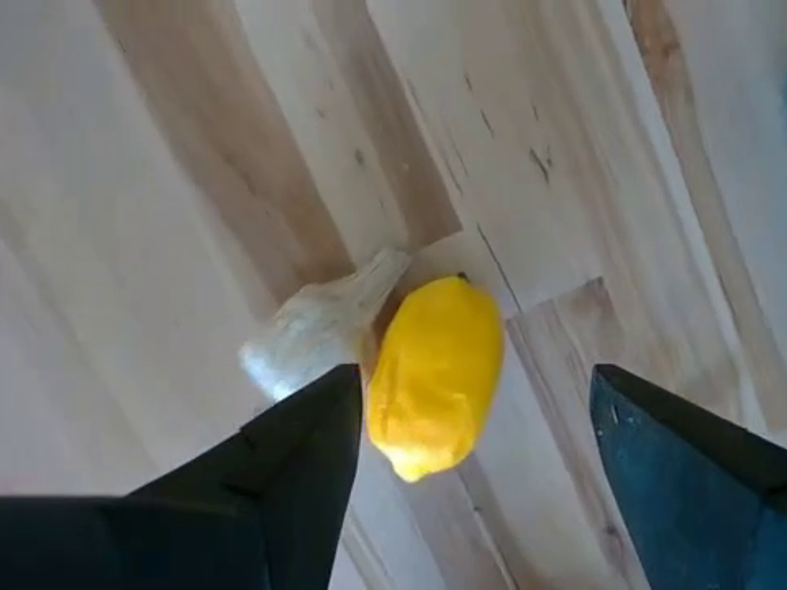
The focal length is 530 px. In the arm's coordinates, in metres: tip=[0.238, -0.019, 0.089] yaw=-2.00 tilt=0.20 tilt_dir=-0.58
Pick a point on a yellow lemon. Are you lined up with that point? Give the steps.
Yellow lemon: at (435, 399)
Going straight down, the gripper lands at: (460, 329)
Offset right in the picture ~ -0.009 m
Offset up in the picture ~ -0.022 m
Picture right, in the arm's axes = (cos(yaw), sin(yaw)) = (cos(-2.00), sin(-2.00)) = (-0.416, -0.909)
Picture up, in the arm's axes = (-sin(yaw), cos(yaw)) = (0.909, -0.416)
Move = offset right * picture right + offset up * picture up = -0.009 * (-0.416, -0.909) + (-0.022) * (0.909, -0.416) = (-0.016, 0.017) m
Target = tip + move = (0.238, -0.019) + (-0.016, 0.017) = (0.222, -0.002) m
Distance to move = sqrt((-0.016)**2 + 0.017**2) = 0.023 m
Lined up (within 0.02 m)? 0.023 >= 0.02, so no
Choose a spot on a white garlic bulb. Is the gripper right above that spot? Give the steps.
White garlic bulb: at (309, 335)
Going straight down, the gripper lands at: (460, 329)
Offset right in the picture ~ -0.050 m
Offset up in the picture ~ -0.002 m
Picture right, in the arm's axes = (cos(yaw), sin(yaw)) = (cos(-2.00), sin(-2.00)) = (-0.416, -0.909)
Picture up, in the arm's axes = (-sin(yaw), cos(yaw)) = (0.909, -0.416)
Move = offset right * picture right + offset up * picture up = -0.050 * (-0.416, -0.909) + (-0.002) * (0.909, -0.416) = (0.019, 0.046) m
Target = tip + move = (0.238, -0.019) + (0.019, 0.046) = (0.257, 0.027) m
Distance to move = sqrt(0.019**2 + 0.046**2) = 0.050 m
Lined up (within 0.02 m)? 0.050 >= 0.02, so no
